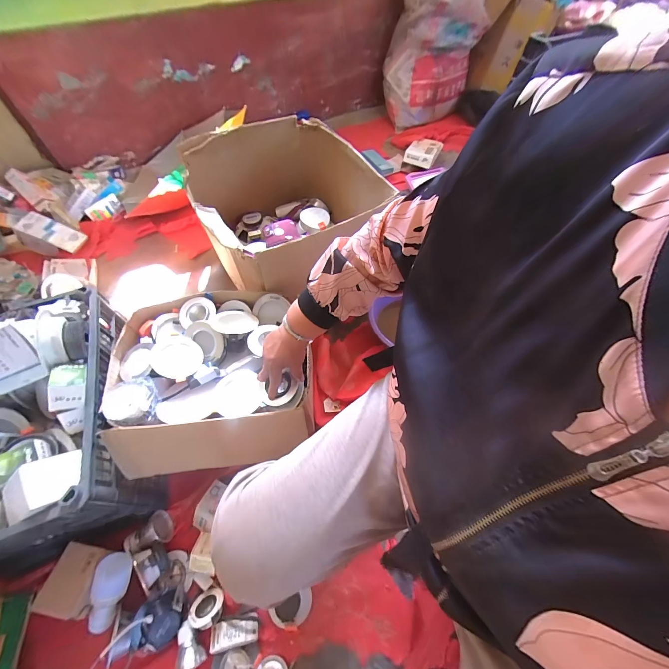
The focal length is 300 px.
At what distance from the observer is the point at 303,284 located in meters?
0.709

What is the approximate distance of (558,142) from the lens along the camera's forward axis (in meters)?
0.169

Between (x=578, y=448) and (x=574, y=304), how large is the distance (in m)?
0.077

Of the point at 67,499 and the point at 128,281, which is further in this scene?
the point at 128,281

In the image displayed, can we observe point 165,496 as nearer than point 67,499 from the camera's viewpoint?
No

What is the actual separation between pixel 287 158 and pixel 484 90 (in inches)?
56.94

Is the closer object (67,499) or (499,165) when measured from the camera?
(499,165)

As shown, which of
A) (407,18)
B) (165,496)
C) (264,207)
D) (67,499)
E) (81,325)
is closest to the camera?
(67,499)

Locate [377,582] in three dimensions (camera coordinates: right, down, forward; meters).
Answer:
(0.091, 0.523, 0.629)

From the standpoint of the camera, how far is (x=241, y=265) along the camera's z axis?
653 mm

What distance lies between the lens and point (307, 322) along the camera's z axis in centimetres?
48.4

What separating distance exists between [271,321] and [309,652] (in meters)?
0.666

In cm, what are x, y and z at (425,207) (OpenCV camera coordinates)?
(8.9, -12.5, 29.4)

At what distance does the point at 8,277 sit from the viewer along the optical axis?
93.0cm

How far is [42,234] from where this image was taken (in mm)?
1104

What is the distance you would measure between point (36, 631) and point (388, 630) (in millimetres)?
686

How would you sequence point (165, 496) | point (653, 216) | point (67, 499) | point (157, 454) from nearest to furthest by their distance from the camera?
point (653, 216) < point (67, 499) < point (157, 454) < point (165, 496)

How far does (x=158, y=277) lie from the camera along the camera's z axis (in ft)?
3.834

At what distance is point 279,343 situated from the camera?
507 millimetres

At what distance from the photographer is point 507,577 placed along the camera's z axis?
0.604 feet

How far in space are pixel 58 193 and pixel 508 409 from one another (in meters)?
1.867

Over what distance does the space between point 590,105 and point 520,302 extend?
0.107 meters

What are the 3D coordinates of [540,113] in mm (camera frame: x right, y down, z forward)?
(123, -132, 179)
